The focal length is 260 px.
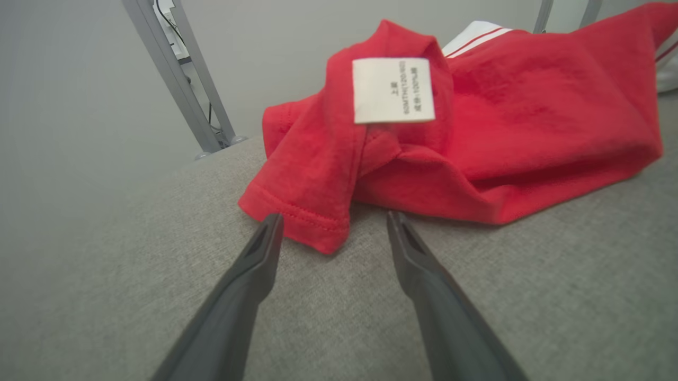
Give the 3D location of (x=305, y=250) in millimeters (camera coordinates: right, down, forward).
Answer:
(-17, 34, 137)

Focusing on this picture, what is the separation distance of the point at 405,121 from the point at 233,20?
445 mm

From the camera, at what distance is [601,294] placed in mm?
100

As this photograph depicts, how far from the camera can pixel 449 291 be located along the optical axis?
66 mm

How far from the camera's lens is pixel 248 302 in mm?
71

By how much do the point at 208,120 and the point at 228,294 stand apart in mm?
486

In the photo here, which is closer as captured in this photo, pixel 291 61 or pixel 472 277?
pixel 472 277

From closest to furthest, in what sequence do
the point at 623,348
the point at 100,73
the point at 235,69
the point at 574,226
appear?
the point at 623,348 → the point at 574,226 → the point at 100,73 → the point at 235,69

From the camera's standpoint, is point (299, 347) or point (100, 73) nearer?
point (299, 347)

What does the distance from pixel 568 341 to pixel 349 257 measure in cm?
8.9

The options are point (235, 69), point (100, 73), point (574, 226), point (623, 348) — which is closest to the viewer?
point (623, 348)

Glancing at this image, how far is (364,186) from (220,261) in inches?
3.42

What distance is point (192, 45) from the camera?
1.339 ft

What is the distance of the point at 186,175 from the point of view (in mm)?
246

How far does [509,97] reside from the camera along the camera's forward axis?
15.4 cm

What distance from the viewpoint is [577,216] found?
0.128 m

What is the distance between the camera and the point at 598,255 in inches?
4.40

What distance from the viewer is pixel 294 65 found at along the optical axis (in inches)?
20.12

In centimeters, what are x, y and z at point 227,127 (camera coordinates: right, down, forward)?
(-21.2, -11.0, 50.6)

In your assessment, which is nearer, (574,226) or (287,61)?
(574,226)

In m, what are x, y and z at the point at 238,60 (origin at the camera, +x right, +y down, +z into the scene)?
(-0.173, -0.217, 0.454)

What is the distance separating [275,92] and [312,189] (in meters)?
0.453
